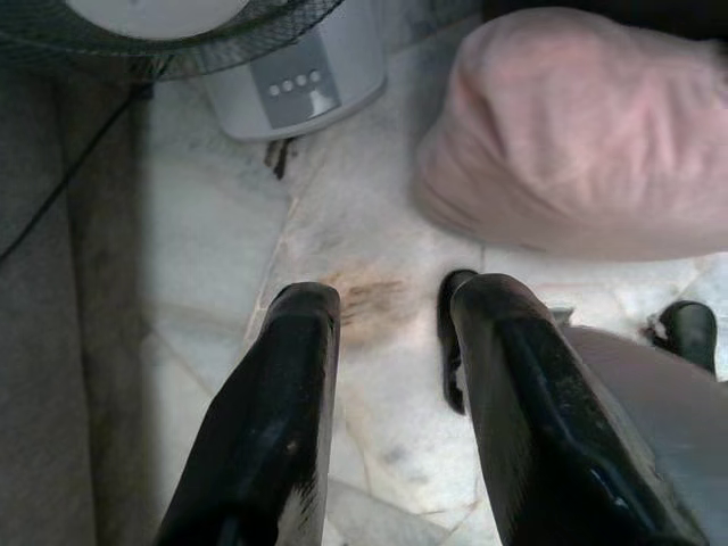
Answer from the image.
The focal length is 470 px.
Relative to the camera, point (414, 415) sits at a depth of 646 mm.
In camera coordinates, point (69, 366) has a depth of 424 mm.
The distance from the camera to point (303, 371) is 64 mm.
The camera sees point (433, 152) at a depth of 400 mm.
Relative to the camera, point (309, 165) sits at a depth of 642 mm.
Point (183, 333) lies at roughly 680 mm from the camera.
